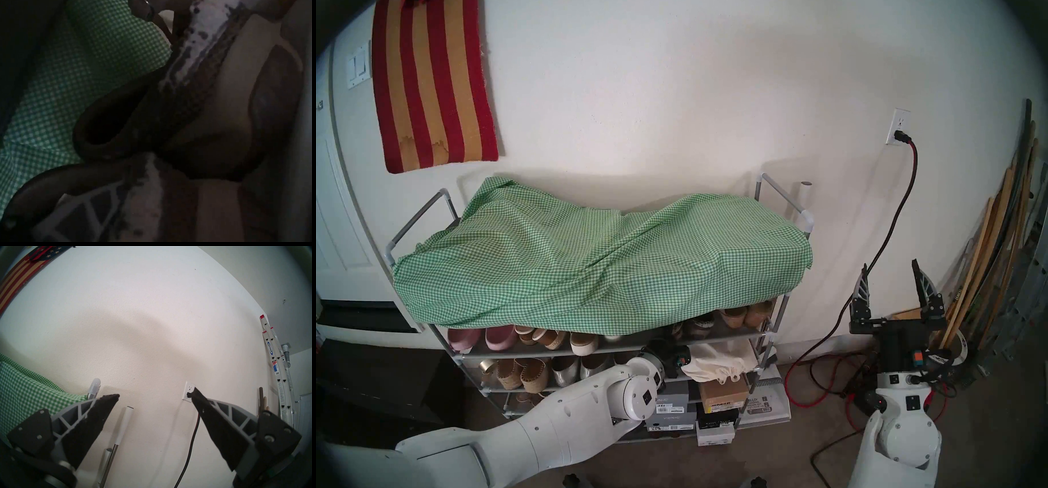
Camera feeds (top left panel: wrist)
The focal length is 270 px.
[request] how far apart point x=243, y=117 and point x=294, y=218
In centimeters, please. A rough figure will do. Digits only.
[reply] 4
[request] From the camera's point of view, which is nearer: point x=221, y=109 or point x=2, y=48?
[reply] point x=221, y=109
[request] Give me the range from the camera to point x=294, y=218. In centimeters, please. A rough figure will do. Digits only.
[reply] 8
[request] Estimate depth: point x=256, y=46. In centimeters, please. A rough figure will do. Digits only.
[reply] 10
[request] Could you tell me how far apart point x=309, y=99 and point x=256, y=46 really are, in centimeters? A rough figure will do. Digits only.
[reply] 3
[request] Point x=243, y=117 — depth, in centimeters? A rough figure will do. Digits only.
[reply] 10
